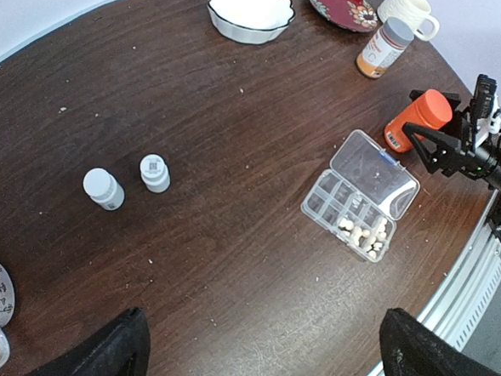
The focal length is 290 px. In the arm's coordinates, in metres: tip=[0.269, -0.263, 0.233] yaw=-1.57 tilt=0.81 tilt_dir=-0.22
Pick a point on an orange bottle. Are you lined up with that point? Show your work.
Orange bottle: pixel (429, 111)
Going straight down, the gripper lands at: (220, 297)
Gap right in the picture ≈ 0.248 m
Gap up in the picture ≈ 0.216 m
Picture right, in the arm's axes = (cos(yaw), sin(yaw)) = (cos(-1.57), sin(-1.57)) = (0.001, -1.000)
Picture up, in the arm's axes = (-sin(yaw), cos(yaw)) = (1.000, 0.001)
Move = gap right × picture right + gap up × picture up = 0.248 × (0.001, -1.000) + 0.216 × (1.000, 0.001) = (0.216, -0.248) m
Target = tip + move = (0.269, -0.263) + (0.216, -0.248) = (0.485, -0.511) m
Distance to move = √(0.216² + (-0.248)²) = 0.329 m
Lined up (within 0.02 m)? 0.329 ≥ 0.02, so no
